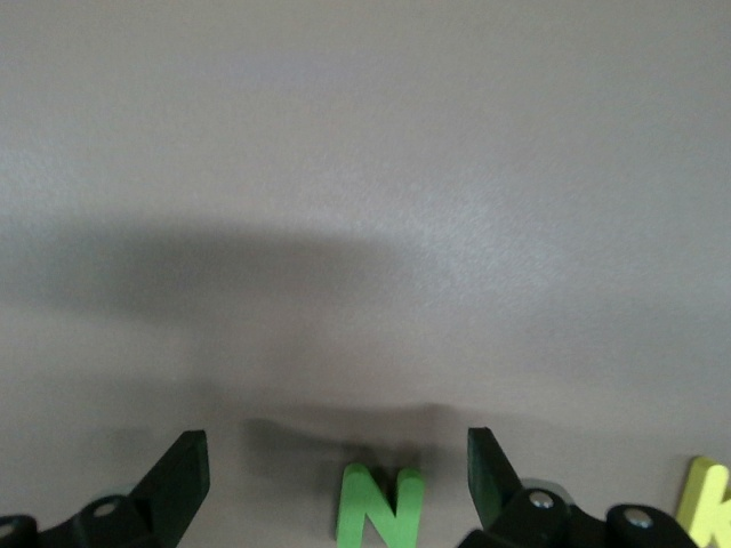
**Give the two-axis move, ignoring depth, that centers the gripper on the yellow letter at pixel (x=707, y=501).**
right by 0.141 meters and down by 0.027 meters

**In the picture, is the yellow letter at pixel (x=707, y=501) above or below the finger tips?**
below

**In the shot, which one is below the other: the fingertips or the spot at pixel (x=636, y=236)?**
the fingertips

